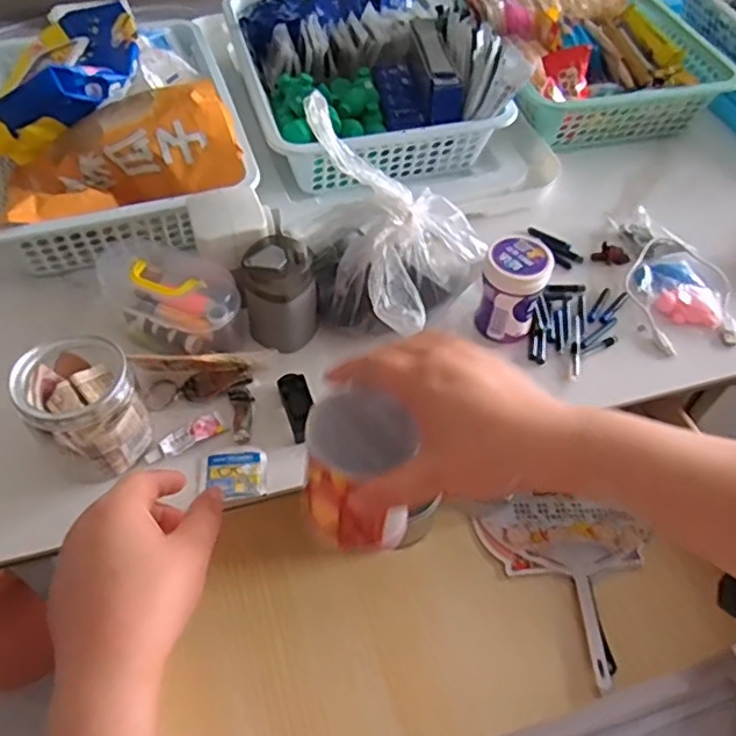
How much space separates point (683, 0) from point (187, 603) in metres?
1.027

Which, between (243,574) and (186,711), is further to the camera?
(243,574)

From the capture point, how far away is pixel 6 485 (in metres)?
0.490

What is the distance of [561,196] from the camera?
0.730m

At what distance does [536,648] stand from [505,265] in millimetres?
347

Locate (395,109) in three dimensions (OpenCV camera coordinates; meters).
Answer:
(0.029, -0.273, 0.693)

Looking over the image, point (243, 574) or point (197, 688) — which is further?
point (243, 574)

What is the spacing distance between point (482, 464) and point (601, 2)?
78.0cm

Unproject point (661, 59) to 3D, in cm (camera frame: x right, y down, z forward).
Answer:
(35.8, -37.7, 80.3)

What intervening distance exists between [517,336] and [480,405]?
245mm

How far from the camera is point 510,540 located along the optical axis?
2.115ft

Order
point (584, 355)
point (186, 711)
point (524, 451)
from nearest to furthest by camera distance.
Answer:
point (524, 451) < point (186, 711) < point (584, 355)

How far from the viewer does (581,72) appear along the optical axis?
73.7cm

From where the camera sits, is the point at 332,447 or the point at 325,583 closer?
the point at 332,447

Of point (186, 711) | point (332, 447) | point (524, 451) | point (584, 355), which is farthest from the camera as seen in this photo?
point (584, 355)

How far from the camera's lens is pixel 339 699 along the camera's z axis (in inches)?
22.17

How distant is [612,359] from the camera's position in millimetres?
573

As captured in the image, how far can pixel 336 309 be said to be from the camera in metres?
0.553

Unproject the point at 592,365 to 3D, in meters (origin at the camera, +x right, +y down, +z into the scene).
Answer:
(0.194, -0.003, 0.566)

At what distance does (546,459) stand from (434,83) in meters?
0.457

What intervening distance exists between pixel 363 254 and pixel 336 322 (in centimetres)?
6.3

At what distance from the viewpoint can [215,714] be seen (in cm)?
52.4

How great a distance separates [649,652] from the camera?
1.925 ft
